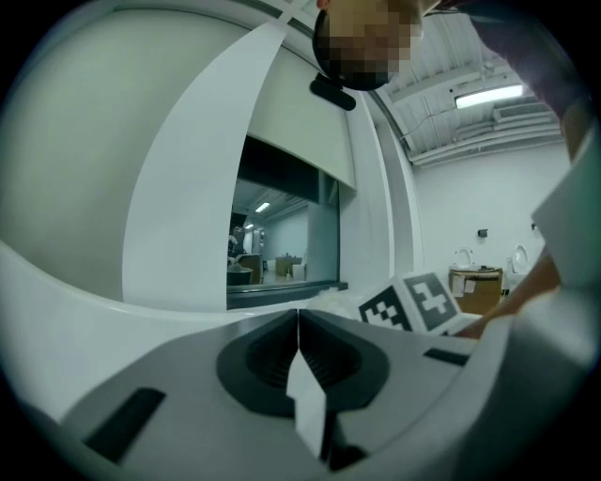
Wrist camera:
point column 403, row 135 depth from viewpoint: 204.6 cm
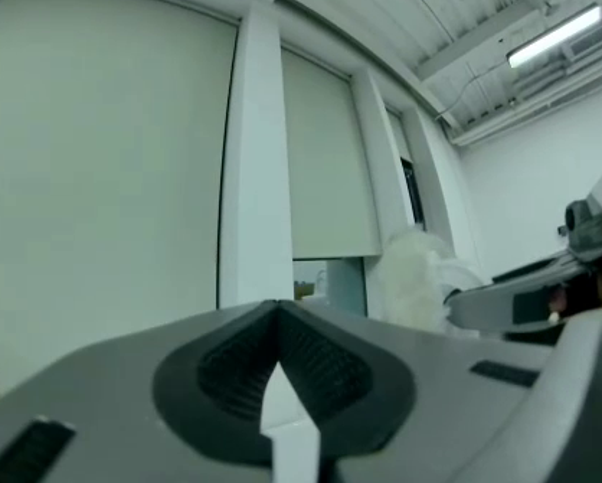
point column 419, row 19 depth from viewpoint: 109.6 cm
